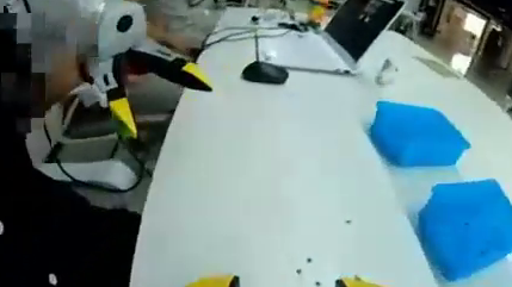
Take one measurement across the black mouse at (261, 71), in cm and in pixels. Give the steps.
Physical span: about 9.7 cm
Edge pixels: (243, 69), (288, 76)
Span in the image = sqrt((288 - 243)^2 + (76 - 69)^2) = 46 px
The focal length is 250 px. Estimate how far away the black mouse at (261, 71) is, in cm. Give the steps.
Distance = focal length * physical span / span in the image = 250 * 9.7 / 46 = 52.7 cm
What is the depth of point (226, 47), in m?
0.668
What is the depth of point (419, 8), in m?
3.674
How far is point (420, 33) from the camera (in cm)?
385.4
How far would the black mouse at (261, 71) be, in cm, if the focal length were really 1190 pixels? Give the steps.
Distance = focal length * physical span / span in the image = 1190 * 9.7 / 46 = 250.9 cm
